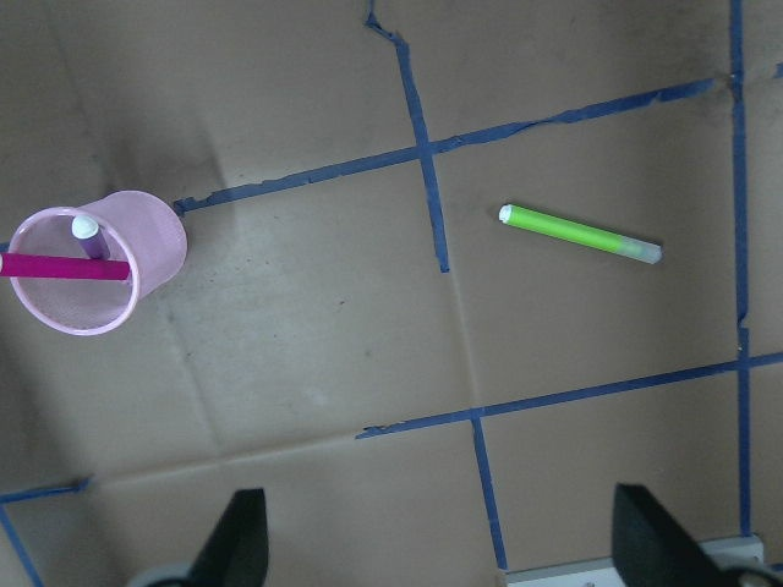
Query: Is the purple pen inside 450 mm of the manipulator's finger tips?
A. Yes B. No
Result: A
